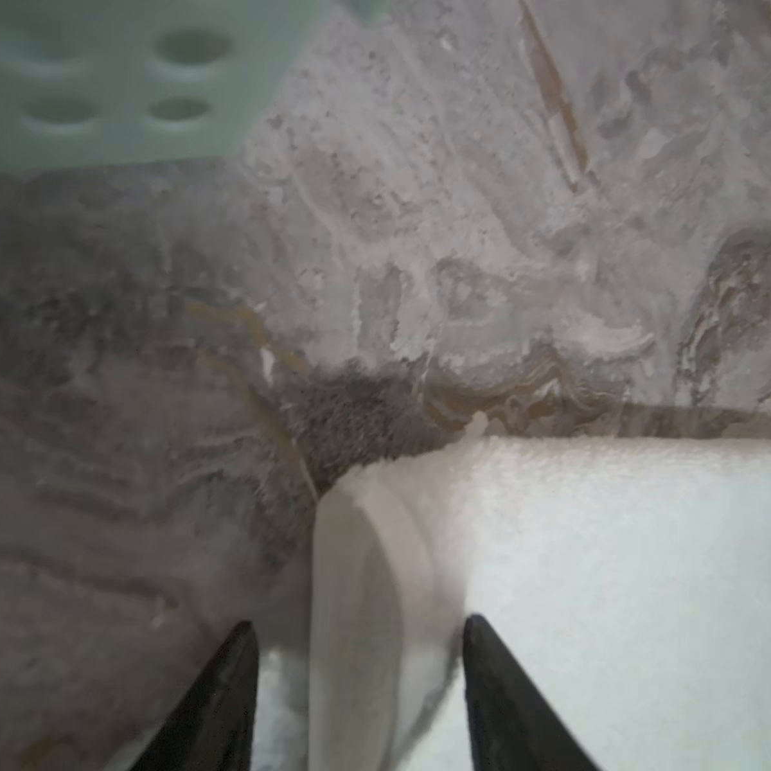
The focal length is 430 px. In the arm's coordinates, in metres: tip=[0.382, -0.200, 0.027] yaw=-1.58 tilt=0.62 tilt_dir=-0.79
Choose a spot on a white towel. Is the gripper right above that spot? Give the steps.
White towel: pixel (622, 567)
Where the gripper would land: (329, 616)
Gap right in the image ~ 0.091 m
Gap up in the image ~ 0.001 m
Image right, in the arm's axes = (cos(yaw), sin(yaw)) = (cos(-1.58), sin(-1.58)) = (-0.009, -1.000)
Image up, in the arm's axes = (-sin(yaw), cos(yaw)) = (1.000, -0.009)
Move = gap right * image right + gap up * image up = 0.091 * (-0.009, -1.000) + 0.001 * (1.000, -0.009) = (0.000, -0.091) m
Goal = tip + move = (0.382, -0.200) + (0.000, -0.091) = (0.382, -0.291) m
Length of the move = sqrt(0.000**2 + (-0.091)**2) = 0.091 m
Lined up (within 0.02 m)? 0.091 >= 0.02, so no
